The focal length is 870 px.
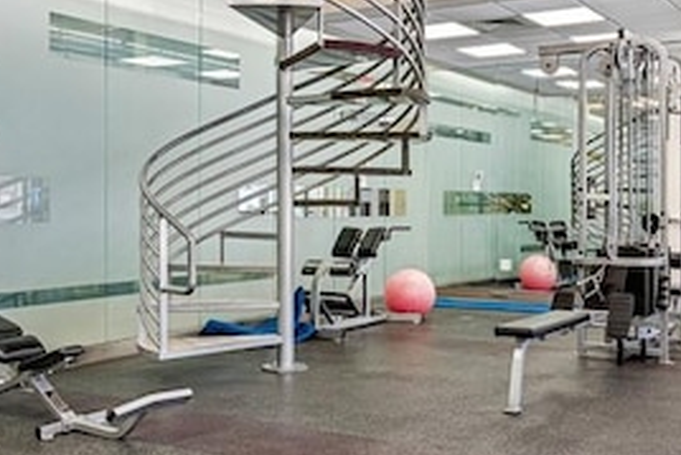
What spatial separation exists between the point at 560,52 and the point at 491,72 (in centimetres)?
435

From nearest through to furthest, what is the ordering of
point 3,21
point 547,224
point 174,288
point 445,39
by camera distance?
1. point 174,288
2. point 3,21
3. point 445,39
4. point 547,224

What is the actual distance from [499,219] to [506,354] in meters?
5.67

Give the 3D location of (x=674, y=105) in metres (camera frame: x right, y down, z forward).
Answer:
(2.74, -1.00, 6.98)

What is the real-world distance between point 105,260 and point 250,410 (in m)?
2.23

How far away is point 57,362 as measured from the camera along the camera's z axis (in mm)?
4093

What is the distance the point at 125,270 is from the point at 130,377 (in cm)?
112

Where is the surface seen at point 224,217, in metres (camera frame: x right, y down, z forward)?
(-0.95, -0.09, 7.31)

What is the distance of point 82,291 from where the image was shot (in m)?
6.29

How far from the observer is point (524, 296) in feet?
33.2

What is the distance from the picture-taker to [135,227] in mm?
6601

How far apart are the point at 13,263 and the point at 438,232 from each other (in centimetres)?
585

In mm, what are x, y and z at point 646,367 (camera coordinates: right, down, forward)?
(2094, 951, 5877)

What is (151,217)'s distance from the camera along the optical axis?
5.50 metres

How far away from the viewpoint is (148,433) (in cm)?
426

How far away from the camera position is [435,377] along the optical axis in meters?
5.63

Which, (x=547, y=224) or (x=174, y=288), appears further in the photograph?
(x=547, y=224)

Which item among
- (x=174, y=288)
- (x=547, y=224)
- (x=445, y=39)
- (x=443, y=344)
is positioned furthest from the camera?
(x=547, y=224)

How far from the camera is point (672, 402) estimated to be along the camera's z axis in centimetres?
482

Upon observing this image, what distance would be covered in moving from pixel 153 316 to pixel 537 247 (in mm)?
8300

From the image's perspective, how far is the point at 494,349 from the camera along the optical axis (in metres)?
6.71

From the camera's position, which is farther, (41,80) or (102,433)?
(41,80)

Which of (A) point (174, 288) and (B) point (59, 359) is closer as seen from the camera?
(B) point (59, 359)
